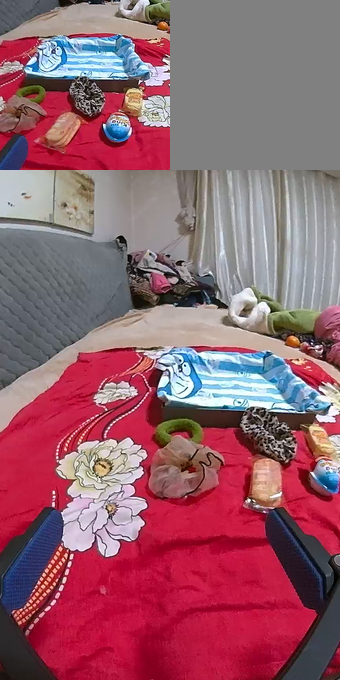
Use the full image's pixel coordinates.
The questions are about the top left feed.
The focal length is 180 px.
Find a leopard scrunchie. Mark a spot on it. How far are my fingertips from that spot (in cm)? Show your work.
Where the fingertips would meet: pixel (105, 132), depth: about 12.9 cm
Leopard scrunchie: pixel (87, 99), depth: about 39.5 cm
Forward = object depth - fingertip depth = 39.5 - 12.9 = 26.6 cm
Right of the fingertips: about -3.8 cm
Down from the fingertips: about 0.0 cm
Straight-line distance = sqrt(forward^2 + right^2 + down^2) = sqrt(26.6^2 + (-3.8)^2 + 0.0^2) = 26.9 cm
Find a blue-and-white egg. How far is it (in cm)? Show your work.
Location: (117, 127)
Edges: (112, 113), (120, 142)
Apparent size = sqrt((120 - 112)^2 + (142 - 113)^2) = 30 px
Physical size: about 5.3 cm
Depth = focal length * physical size / apparent size = 180 * 5.3 / 30 = 31.8 cm
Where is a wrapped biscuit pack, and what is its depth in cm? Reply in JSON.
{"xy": [61, 132], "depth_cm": 29.0}
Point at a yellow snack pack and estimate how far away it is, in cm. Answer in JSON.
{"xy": [133, 102], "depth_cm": 38.5}
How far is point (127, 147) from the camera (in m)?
0.300
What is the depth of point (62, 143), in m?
0.284
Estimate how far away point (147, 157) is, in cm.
27.7
